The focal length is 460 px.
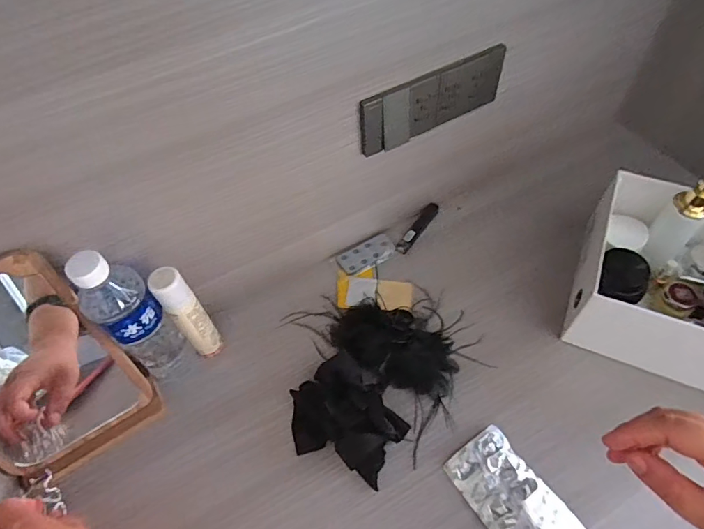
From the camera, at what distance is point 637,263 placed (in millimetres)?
562

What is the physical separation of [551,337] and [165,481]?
19.21 inches

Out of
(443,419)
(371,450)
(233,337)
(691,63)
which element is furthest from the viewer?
(691,63)

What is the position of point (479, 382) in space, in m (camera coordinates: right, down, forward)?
(0.157, 0.146, 0.572)

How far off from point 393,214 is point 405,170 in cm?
6.7

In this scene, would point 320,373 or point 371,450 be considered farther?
point 320,373

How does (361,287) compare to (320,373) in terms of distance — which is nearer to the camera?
(320,373)

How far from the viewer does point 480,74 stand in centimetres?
55.1

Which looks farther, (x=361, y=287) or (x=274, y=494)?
(x=361, y=287)

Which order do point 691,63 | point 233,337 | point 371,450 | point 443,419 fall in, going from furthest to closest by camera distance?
point 691,63 → point 233,337 → point 443,419 → point 371,450

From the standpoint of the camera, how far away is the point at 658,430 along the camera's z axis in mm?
300

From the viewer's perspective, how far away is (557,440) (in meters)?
0.529

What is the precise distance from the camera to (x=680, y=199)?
551 mm

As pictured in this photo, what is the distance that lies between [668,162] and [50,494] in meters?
0.969

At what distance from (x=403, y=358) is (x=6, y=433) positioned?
0.466 m

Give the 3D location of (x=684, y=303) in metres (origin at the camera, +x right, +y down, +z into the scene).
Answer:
(0.411, 0.048, 0.573)

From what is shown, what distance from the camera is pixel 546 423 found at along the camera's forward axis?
1.768 feet

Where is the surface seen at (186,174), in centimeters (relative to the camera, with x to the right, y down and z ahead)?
(-19.2, -10.5, 53.9)

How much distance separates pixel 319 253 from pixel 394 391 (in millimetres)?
223

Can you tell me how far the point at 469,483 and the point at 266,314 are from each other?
12.57 inches

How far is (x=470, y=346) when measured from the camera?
58.8cm

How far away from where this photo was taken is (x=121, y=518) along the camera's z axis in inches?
18.96

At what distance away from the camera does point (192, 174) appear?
543 mm
